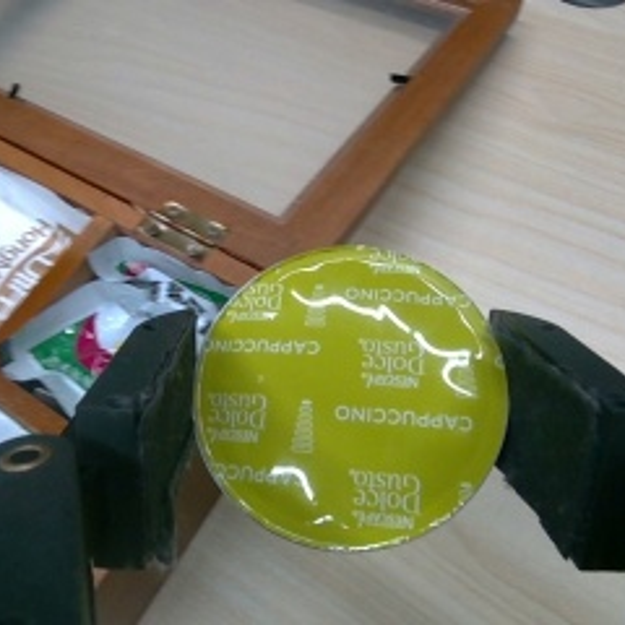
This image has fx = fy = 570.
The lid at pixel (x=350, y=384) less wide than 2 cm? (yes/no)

no

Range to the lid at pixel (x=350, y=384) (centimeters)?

8.1 cm

